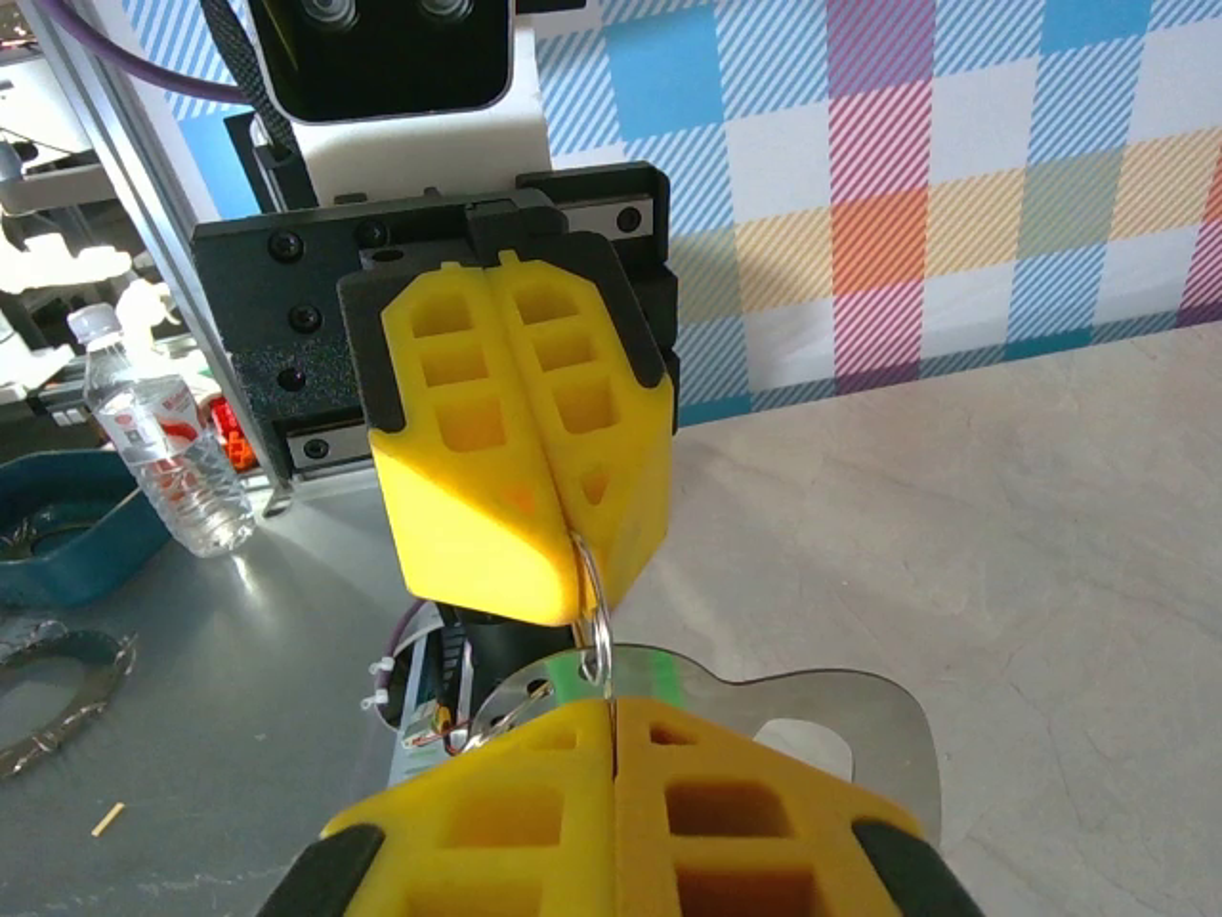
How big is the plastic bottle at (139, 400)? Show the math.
Real size ~ 23.0 cm
Opposite edges: (80, 310), (236, 546)
Apparent size = sqrt((236 - 80)**2 + (546 - 310)**2) = 283 px
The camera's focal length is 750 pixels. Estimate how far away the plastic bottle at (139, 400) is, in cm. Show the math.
Depth = focal length * real size / apparent size = 750 * 23.0 / 283 = 61.0 cm
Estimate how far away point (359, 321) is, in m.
0.126
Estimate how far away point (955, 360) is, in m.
0.761
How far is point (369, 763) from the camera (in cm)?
45.6
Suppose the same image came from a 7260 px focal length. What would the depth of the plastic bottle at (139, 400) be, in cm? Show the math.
Depth = focal length * real size / apparent size = 7260 * 23.0 / 283 = 590.0 cm
